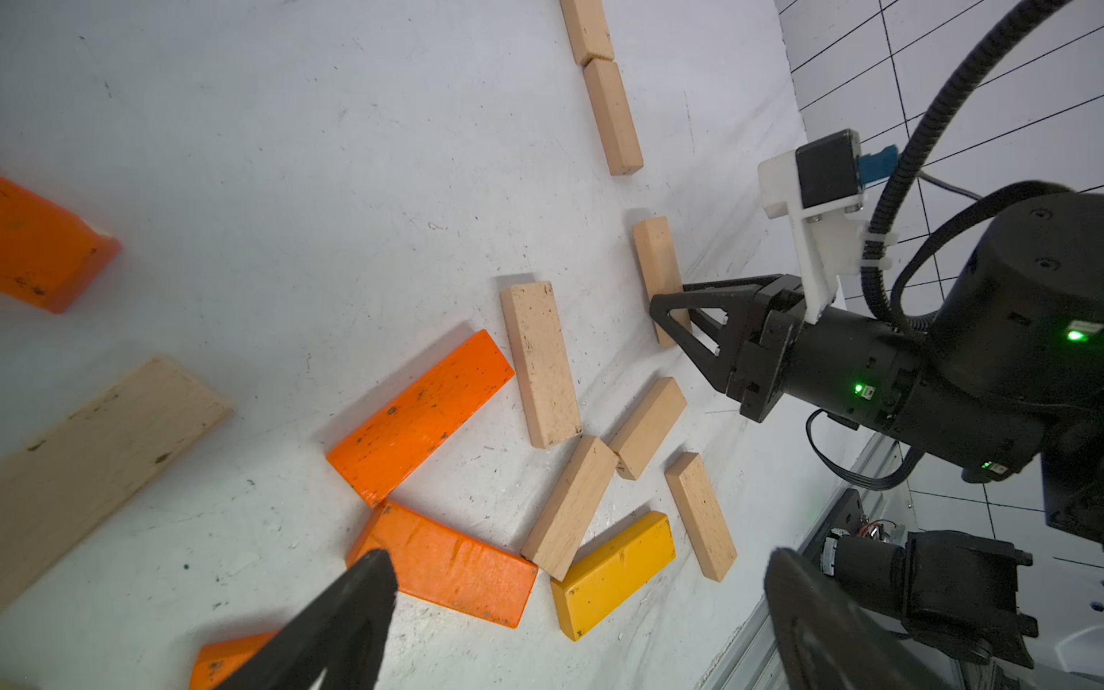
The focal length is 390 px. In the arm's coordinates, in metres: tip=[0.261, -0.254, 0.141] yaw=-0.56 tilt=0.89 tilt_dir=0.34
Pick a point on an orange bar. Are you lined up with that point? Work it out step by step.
Orange bar: at (397, 439)
Where the gripper would land, going straight down: (417, 495)
Error right in the picture: about -0.015 m
Error up in the picture: about 0.026 m
Picture right, in the arm's axes = (cos(yaw), sin(yaw)) = (cos(-0.56), sin(-0.56)) = (0.847, -0.531)
Picture up, in the arm's axes = (-sin(yaw), cos(yaw)) = (0.531, 0.847)
Move = error right * picture right + error up * picture up = -0.015 * (0.847, -0.531) + 0.026 * (0.531, 0.847) = (0.001, 0.030) m
Target = tip + move = (0.261, -0.254) + (0.001, 0.030) = (0.262, -0.224) m
Length of the move = sqrt(0.001^2 + 0.030^2) = 0.030 m
Lined up (within 0.02 m)? 0.030 >= 0.02, so no
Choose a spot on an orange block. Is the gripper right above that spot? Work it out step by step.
Orange block: at (454, 571)
Where the gripper would land, going straight down: (417, 495)
Error right in the picture: about 0.014 m
Error up in the picture: about -0.032 m
Picture right, in the arm's axes = (cos(yaw), sin(yaw)) = (cos(-0.56), sin(-0.56)) = (0.847, -0.531)
Picture up, in the arm's axes = (-sin(yaw), cos(yaw)) = (0.531, 0.847)
Move = error right * picture right + error up * picture up = 0.014 * (0.847, -0.531) + (-0.032) * (0.531, 0.847) = (-0.005, -0.035) m
Target = tip + move = (0.261, -0.254) + (-0.005, -0.035) = (0.256, -0.289) m
Length of the move = sqrt((-0.005)^2 + (-0.035)^2) = 0.035 m
Lined up (within 0.02 m)? 0.035 >= 0.02, so no
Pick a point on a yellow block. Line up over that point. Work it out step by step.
Yellow block: at (618, 568)
Where the gripper would land, going straight down: (417, 495)
Error right in the picture: about 0.119 m
Error up in the picture: about -0.051 m
Picture right, in the arm's axes = (cos(yaw), sin(yaw)) = (cos(-0.56), sin(-0.56)) = (0.847, -0.531)
Picture up, in the arm's axes = (-sin(yaw), cos(yaw)) = (0.531, 0.847)
Move = error right * picture right + error up * picture up = 0.119 * (0.847, -0.531) + (-0.051) * (0.531, 0.847) = (0.074, -0.106) m
Target = tip + move = (0.261, -0.254) + (0.074, -0.106) = (0.335, -0.360) m
Length of the move = sqrt(0.074^2 + (-0.106)^2) = 0.129 m
Lined up before the move (within 0.02 m)? 0.129 >= 0.02, so no
